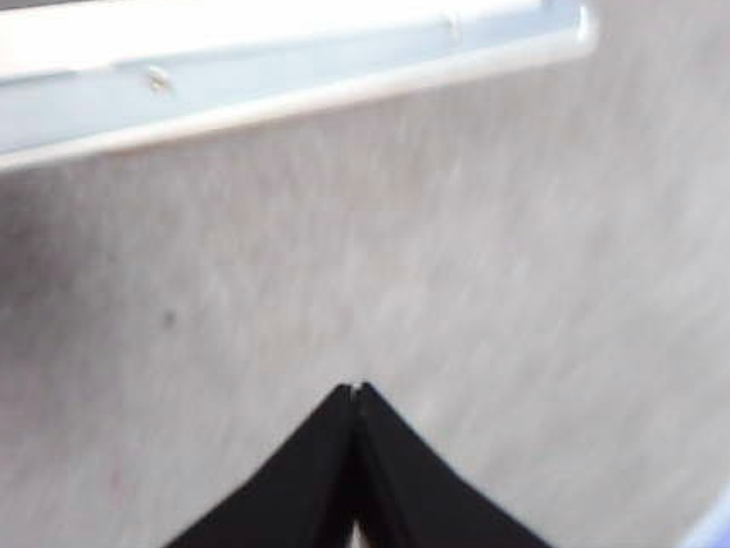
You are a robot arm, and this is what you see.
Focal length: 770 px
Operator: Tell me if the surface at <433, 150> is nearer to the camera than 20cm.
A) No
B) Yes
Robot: A
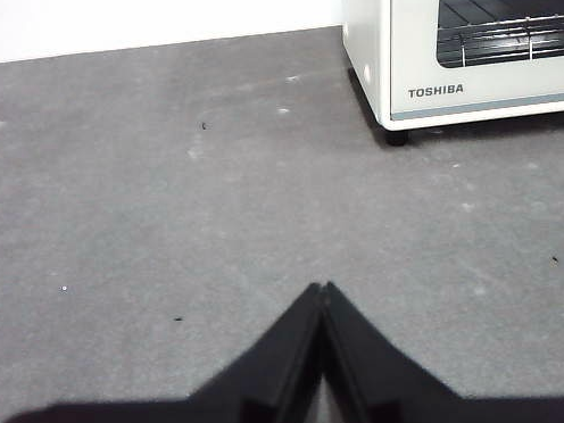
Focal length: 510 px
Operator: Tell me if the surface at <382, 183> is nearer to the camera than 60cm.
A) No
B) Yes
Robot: B
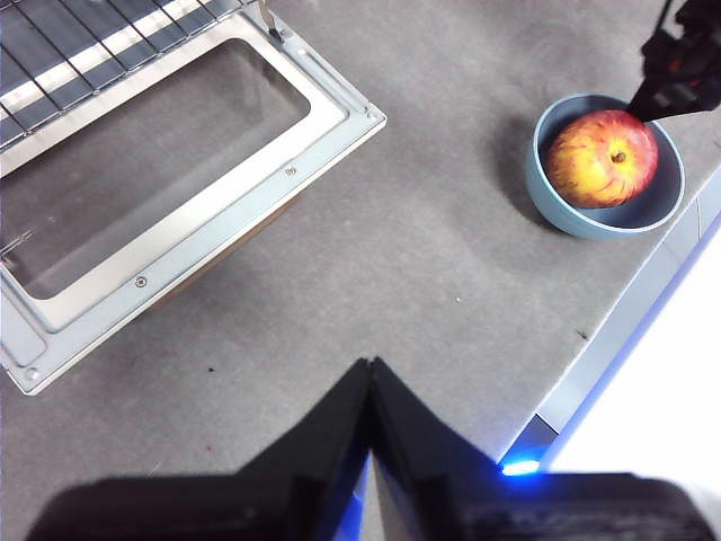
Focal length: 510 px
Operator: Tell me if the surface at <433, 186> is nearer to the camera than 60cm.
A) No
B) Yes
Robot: B
